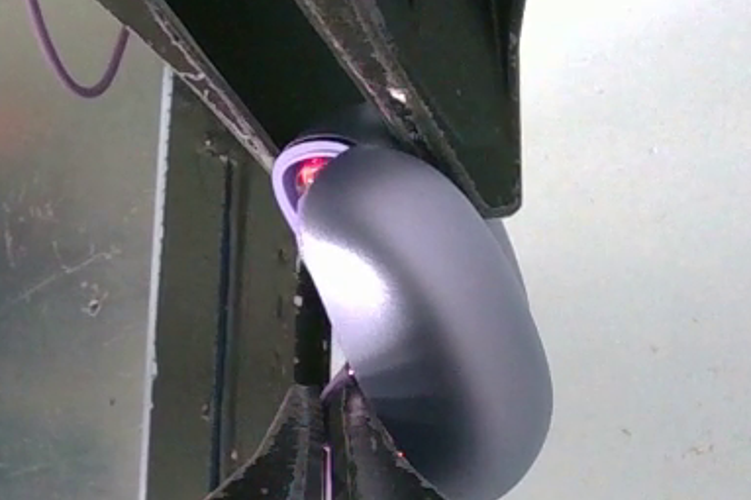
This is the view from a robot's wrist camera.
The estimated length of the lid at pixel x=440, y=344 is 5.7 cm.
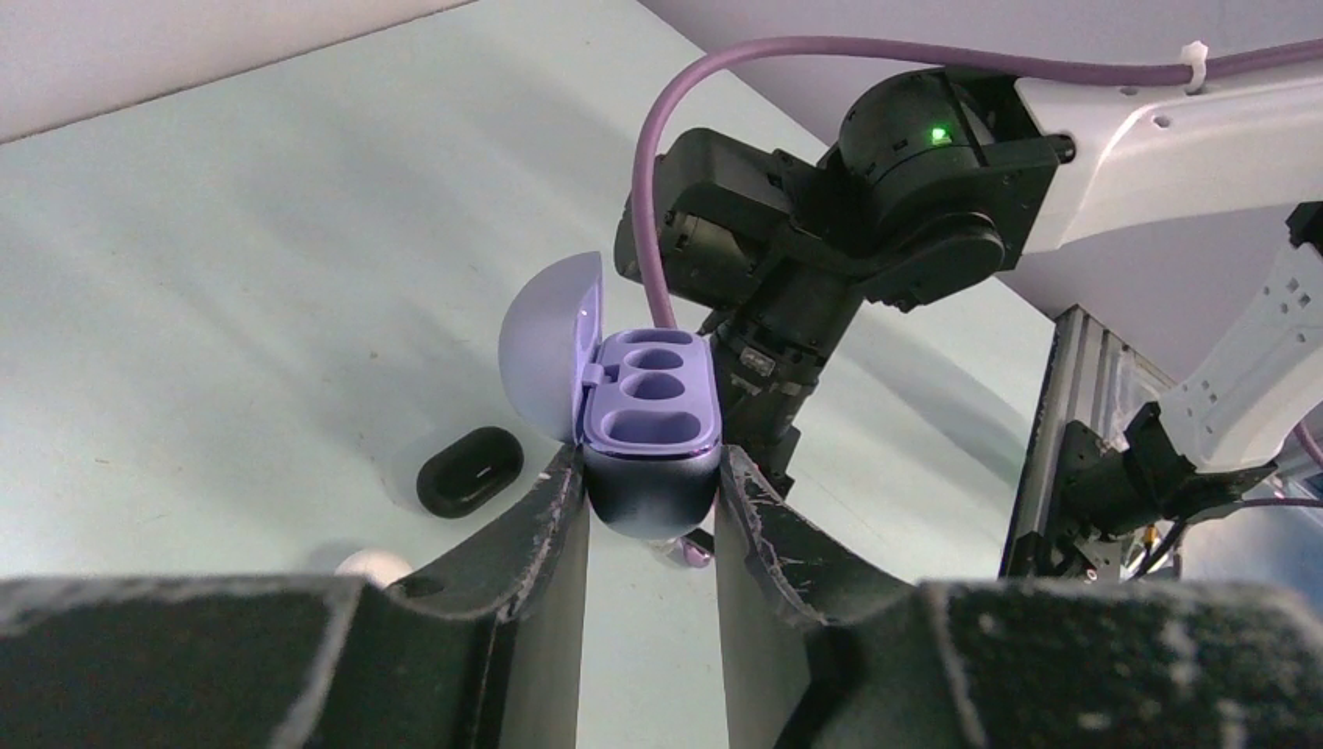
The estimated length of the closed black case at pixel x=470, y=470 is 6.4 cm.
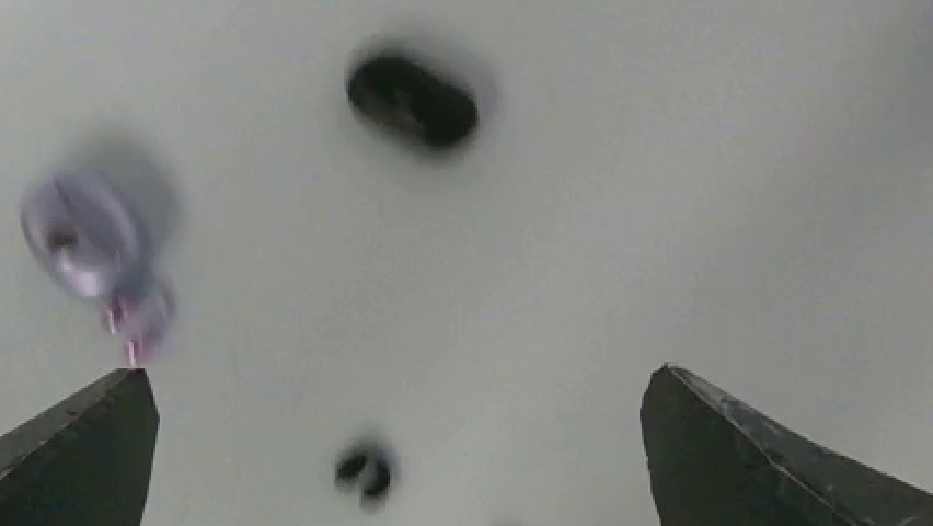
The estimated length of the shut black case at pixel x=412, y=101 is 6.3 cm.
